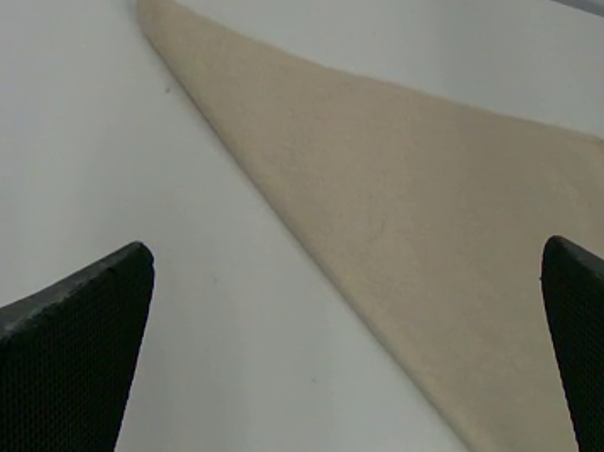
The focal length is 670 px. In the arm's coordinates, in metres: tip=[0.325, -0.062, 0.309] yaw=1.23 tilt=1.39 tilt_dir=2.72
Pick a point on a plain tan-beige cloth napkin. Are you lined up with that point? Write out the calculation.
Plain tan-beige cloth napkin: at (423, 198)
Where the gripper would land, going straight down: (134, 421)
Gap right in the image ≈ 0.205 m
Gap up in the image ≈ 0.183 m
Image right, in the arm's axes = (cos(yaw), sin(yaw)) = (cos(1.23), sin(1.23)) = (0.334, 0.942)
Image up, in the arm's axes = (-sin(yaw), cos(yaw)) = (-0.942, 0.334)
Move = gap right × image right + gap up × image up = 0.205 × (0.334, 0.942) + 0.183 × (-0.942, 0.334) = (-0.104, 0.254) m
Target = tip + move = (0.325, -0.062) + (-0.104, 0.254) = (0.221, 0.192) m
Length of the move = √((-0.104)² + 0.254²) = 0.274 m
Lined up (within 0.02 m)? 0.274 ≥ 0.02, so no
